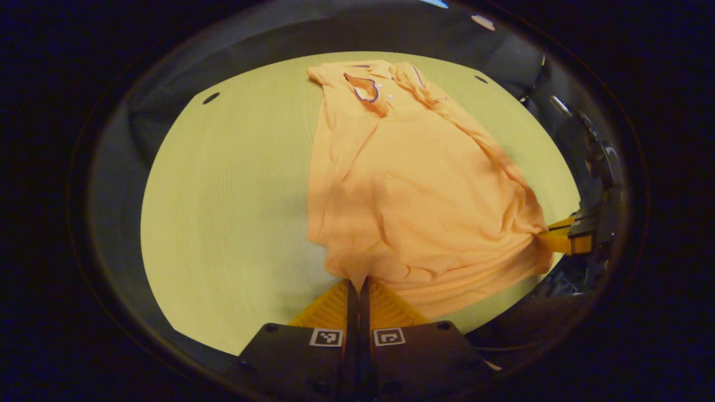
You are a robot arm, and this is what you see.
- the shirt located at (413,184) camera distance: 18.8 centimetres
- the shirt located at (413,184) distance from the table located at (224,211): 22.4 centimetres
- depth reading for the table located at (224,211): 17.0 centimetres
